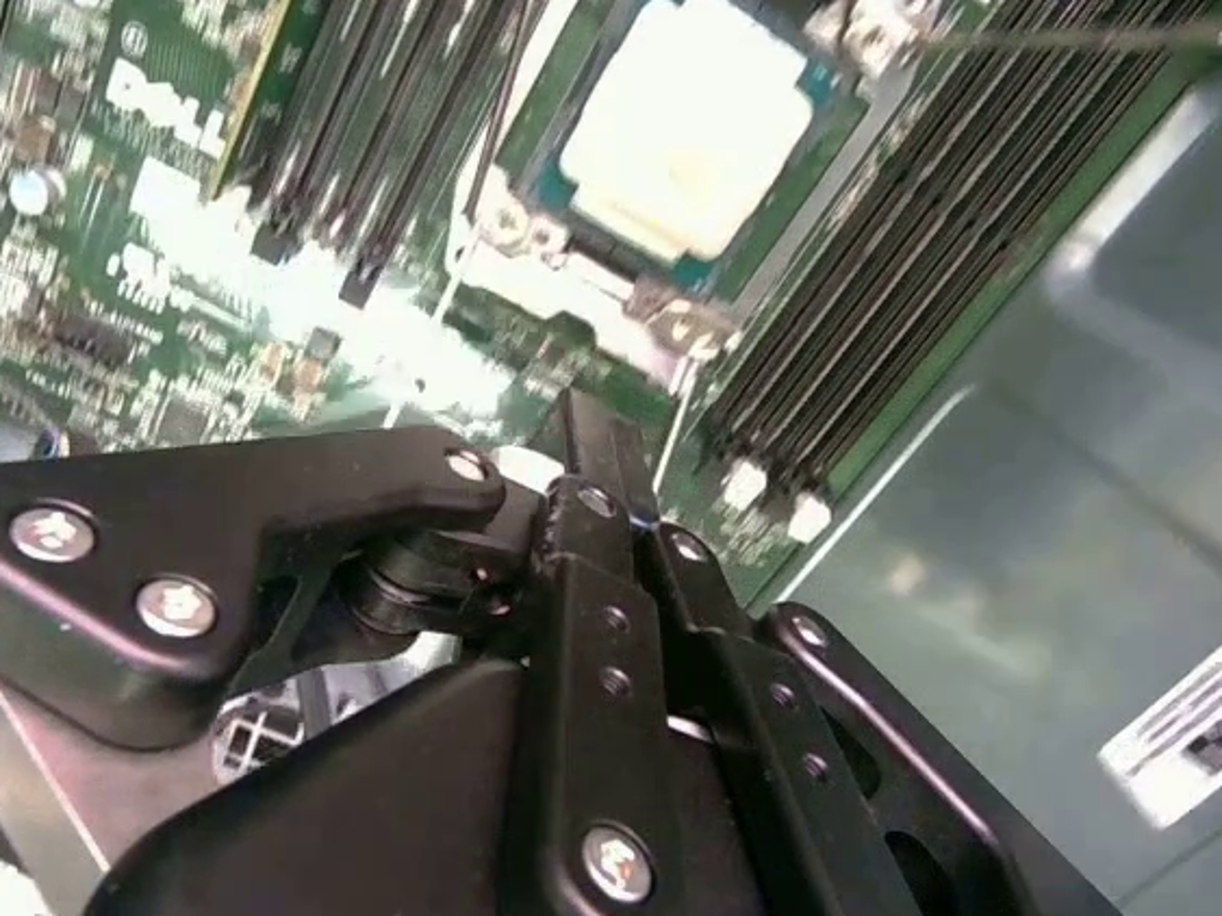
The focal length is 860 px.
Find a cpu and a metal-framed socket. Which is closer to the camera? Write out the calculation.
Cpu: pixel (702, 111), depth ≈ 18.2 cm
Metal-framed socket: pixel (671, 307), depth ≈ 20.4 cm
Comparison: 18.2 < 20.4
Closer to the camera: cpu
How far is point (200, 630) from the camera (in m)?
0.072
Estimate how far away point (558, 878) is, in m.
0.061
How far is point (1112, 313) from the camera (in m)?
0.183
